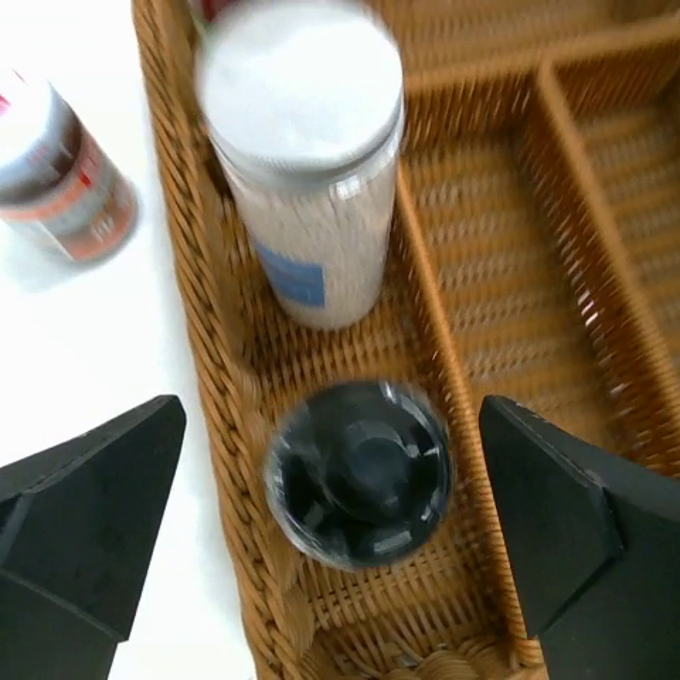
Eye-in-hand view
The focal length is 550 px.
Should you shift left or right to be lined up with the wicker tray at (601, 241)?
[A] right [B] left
A
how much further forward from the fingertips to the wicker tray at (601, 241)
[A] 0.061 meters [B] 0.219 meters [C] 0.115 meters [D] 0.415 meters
C
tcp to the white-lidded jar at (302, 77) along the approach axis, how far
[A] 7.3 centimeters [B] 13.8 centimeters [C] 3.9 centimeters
A
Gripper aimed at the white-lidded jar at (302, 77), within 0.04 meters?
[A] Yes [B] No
B
